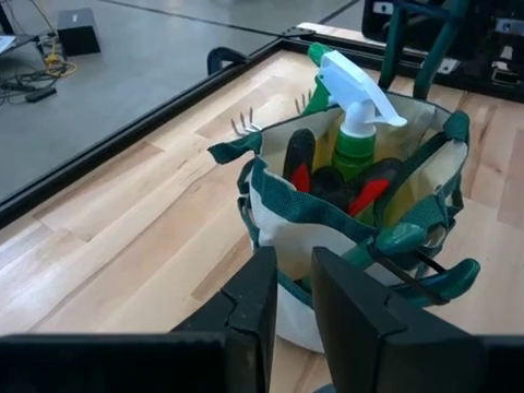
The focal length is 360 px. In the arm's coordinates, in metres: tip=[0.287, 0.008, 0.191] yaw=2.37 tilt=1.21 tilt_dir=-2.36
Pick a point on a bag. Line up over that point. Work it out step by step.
Bag: pixel (296, 223)
Going straight down, the gripper lands: below the image
Gap right in the image ~ 0.010 m
Gap up in the image ~ 0.063 m
Image right, in the arm's axes = (cos(yaw), sin(yaw)) = (cos(2.37), sin(2.37)) = (-0.717, 0.697)
Image up, in the arm's axes = (-sin(yaw), cos(yaw)) = (-0.697, -0.717)
Move = gap right * image right + gap up * image up = 0.010 * (-0.717, 0.697) + 0.063 * (-0.697, -0.717) = (-0.051, -0.038) m
Target = tip + move = (0.287, 0.008) + (-0.051, -0.038) = (0.236, -0.030) m
Distance to move = sqrt((-0.051)**2 + (-0.038)**2) = 0.064 m
Lined up before the move (within 0.02 m)? 0.064 >= 0.02, so no
